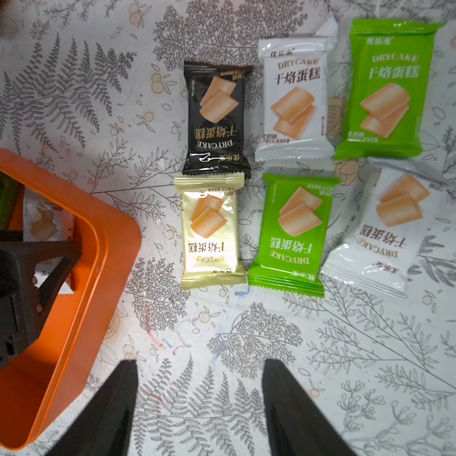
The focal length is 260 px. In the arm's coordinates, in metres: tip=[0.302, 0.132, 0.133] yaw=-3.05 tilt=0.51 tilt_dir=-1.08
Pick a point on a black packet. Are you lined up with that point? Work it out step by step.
Black packet: pixel (214, 140)
Spot straight below the gripper: (231, 295)
Gap right in the picture ≈ -0.012 m
Gap up in the picture ≈ 0.113 m
Picture right, in the arm's axes = (cos(yaw), sin(yaw)) = (cos(-3.05), sin(-3.05)) = (-0.996, -0.091)
Picture up, in the arm's axes = (-sin(yaw), cos(yaw)) = (0.091, -0.996)
Move = gap right · picture right + gap up · picture up = -0.012 · (-0.996, -0.091) + 0.113 · (0.091, -0.996) = (0.022, -0.111) m
New position = tip + move = (0.302, 0.132) + (0.022, -0.111) = (0.324, 0.021) m
Distance to move = √(0.022² + (-0.111)²) = 0.113 m
Lined up (within 0.02 m)? 0.113 ≥ 0.02, so no
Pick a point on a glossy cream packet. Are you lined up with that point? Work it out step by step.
Glossy cream packet: pixel (212, 266)
Spot straight below the gripper: (231, 295)
Gap right in the picture ≈ -0.014 m
Gap up in the picture ≈ 0.023 m
Picture right, in the arm's axes = (cos(yaw), sin(yaw)) = (cos(-3.05), sin(-3.05)) = (-0.996, -0.091)
Picture up, in the arm's axes = (-sin(yaw), cos(yaw)) = (0.091, -0.996)
Move = gap right · picture right + gap up · picture up = -0.014 · (-0.996, -0.091) + 0.023 · (0.091, -0.996) = (0.016, -0.022) m
New position = tip + move = (0.302, 0.132) + (0.016, -0.022) = (0.318, 0.110) m
Distance to move = √(0.016² + (-0.022)²) = 0.027 m
Lined up (within 0.02 m)? 0.027 ≥ 0.02, so no
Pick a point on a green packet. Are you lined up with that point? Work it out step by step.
Green packet: pixel (285, 266)
Spot straight below the gripper: (231, 295)
Gap right in the picture ≈ 0.040 m
Gap up in the picture ≈ 0.025 m
Picture right, in the arm's axes = (cos(yaw), sin(yaw)) = (cos(-3.05), sin(-3.05)) = (-0.996, -0.091)
Picture up, in the arm's axes = (-sin(yaw), cos(yaw)) = (0.091, -0.996)
Move = gap right · picture right + gap up · picture up = 0.040 · (-0.996, -0.091) + 0.025 · (0.091, -0.996) = (-0.038, -0.029) m
New position = tip + move = (0.302, 0.132) + (-0.038, -0.029) = (0.264, 0.103) m
Distance to move = √((-0.038)² + (-0.029)²) = 0.048 m
Lined up (within 0.02 m)? 0.048 ≥ 0.02, so no
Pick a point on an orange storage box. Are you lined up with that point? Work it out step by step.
Orange storage box: pixel (14, 404)
Spot straight below the gripper: (231, 295)
Gap right in the picture ≈ -0.188 m
Gap up in the picture ≈ -0.096 m
Picture right, in the arm's axes = (cos(yaw), sin(yaw)) = (cos(-3.05), sin(-3.05)) = (-0.996, -0.091)
Picture up, in the arm's axes = (-sin(yaw), cos(yaw)) = (0.091, -0.996)
Move = gap right · picture right + gap up · picture up = -0.188 · (-0.996, -0.091) + (-0.096) · (0.091, -0.996) = (0.179, 0.113) m
New position = tip + move = (0.302, 0.132) + (0.179, 0.113) = (0.481, 0.245) m
Distance to move = √(0.179² + 0.113²) = 0.212 m
Lined up (within 0.02 m)? 0.212 ≥ 0.02, so no
